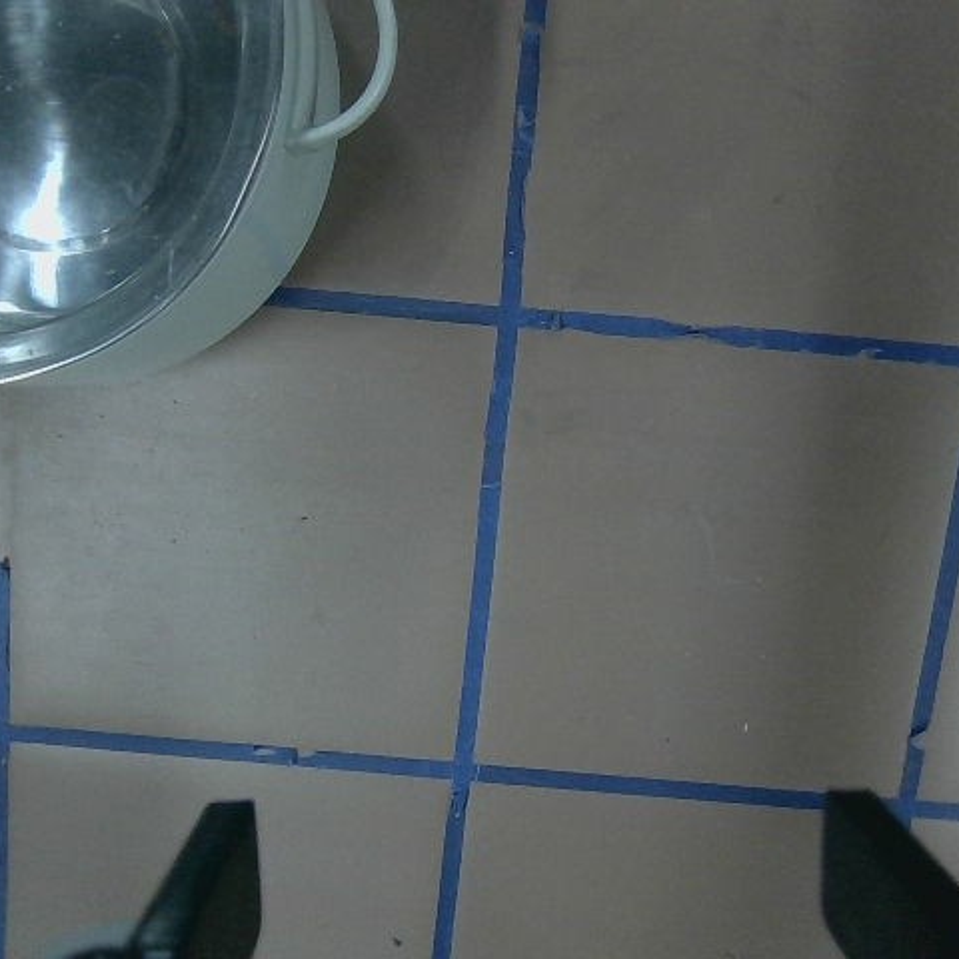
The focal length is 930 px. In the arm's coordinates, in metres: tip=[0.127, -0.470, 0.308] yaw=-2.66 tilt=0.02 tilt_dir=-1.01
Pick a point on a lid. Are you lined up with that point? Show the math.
Lid: at (68, 170)
Going straight down, the gripper lands at: (492, 535)
Gap right in the image ≈ -0.182 m
Gap up in the image ≈ 0.173 m
Image right, in the arm's axes = (cos(yaw), sin(yaw)) = (cos(-2.66), sin(-2.66)) = (-0.886, -0.463)
Image up, in the arm's axes = (-sin(yaw), cos(yaw)) = (0.463, -0.886)
Move = gap right × image right + gap up × image up = -0.182 × (-0.886, -0.463) + 0.173 × (0.463, -0.886) = (0.241, -0.069) m
Goal = tip + move = (0.127, -0.470) + (0.241, -0.069) = (0.368, -0.539) m
Distance to move = √(0.241² + (-0.069)²) = 0.251 m
Lined up (within 0.02 m)? 0.251 ≥ 0.02, so no
